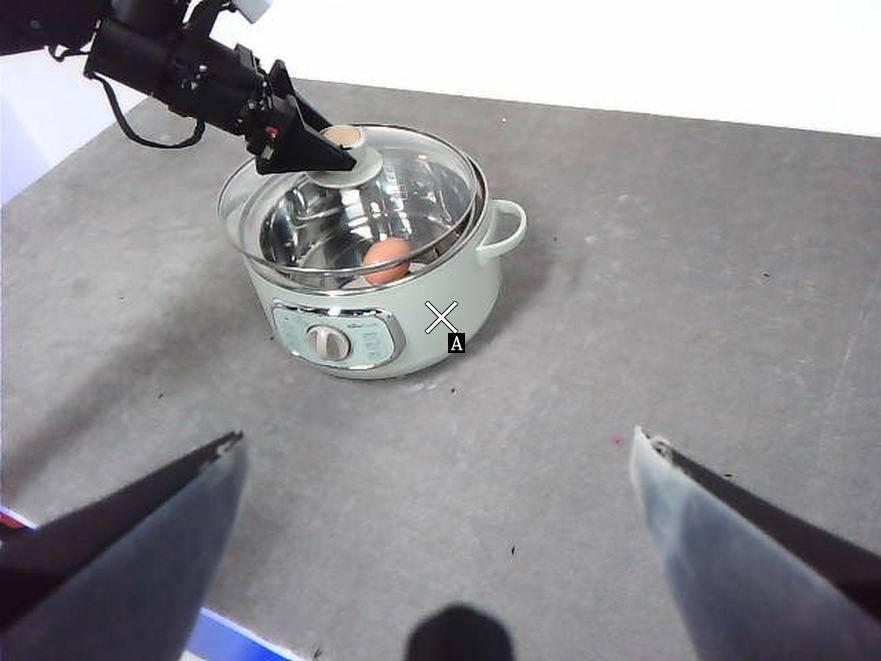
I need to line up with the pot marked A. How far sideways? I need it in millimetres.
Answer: Just about 8 millimeters left.
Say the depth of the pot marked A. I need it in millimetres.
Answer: Looks like 542 millimeters.
